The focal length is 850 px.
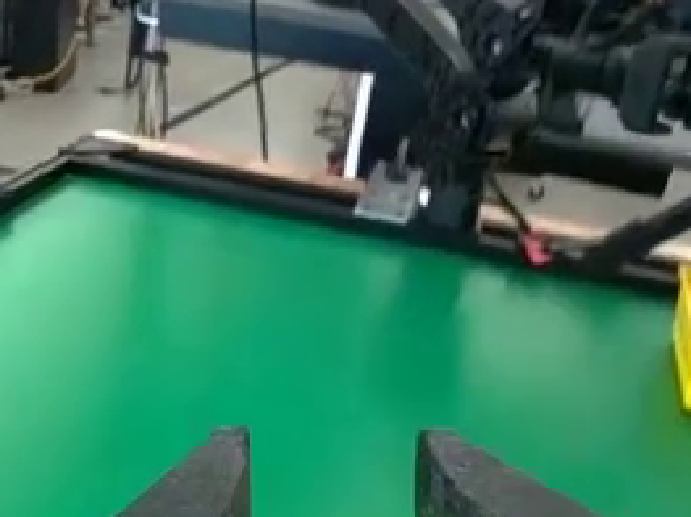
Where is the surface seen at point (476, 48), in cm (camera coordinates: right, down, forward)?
(10.5, -17.2, 72.7)

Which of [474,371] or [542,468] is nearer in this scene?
[542,468]

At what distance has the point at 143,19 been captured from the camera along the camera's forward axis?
1.236 metres

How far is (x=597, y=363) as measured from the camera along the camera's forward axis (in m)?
0.632

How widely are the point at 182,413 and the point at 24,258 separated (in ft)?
0.751

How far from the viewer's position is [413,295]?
679mm

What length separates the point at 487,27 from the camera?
716mm

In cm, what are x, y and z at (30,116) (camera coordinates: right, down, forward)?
(-143.8, -64.7, 379.8)

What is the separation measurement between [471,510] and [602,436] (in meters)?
0.476

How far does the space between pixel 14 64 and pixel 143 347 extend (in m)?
4.303

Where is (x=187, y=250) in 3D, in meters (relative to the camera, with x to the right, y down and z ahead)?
(-0.129, -0.006, 0.685)

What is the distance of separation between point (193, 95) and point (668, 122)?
3.779 metres

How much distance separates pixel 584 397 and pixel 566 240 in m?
0.269

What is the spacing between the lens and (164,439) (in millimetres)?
438

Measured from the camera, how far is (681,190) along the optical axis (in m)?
1.103

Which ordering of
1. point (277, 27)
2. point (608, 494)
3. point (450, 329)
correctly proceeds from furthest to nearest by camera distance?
1. point (277, 27)
2. point (450, 329)
3. point (608, 494)

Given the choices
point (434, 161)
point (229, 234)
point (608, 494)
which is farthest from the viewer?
point (434, 161)

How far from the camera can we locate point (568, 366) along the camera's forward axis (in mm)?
616

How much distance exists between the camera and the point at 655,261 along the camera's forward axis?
80.8 cm

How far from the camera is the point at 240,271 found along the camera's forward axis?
0.663 m

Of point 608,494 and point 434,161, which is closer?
point 608,494

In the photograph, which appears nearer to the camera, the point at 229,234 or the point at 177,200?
the point at 229,234
